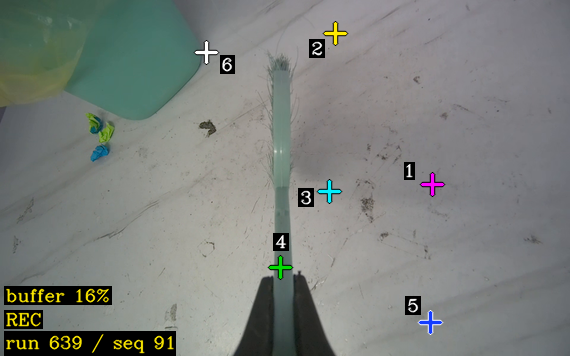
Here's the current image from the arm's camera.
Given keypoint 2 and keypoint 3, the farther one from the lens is keypoint 2.
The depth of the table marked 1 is 23.1 cm.
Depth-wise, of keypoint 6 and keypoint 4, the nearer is keypoint 4.
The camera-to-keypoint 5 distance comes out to 20.2 cm.
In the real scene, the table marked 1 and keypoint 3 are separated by 11.6 cm, point to point.
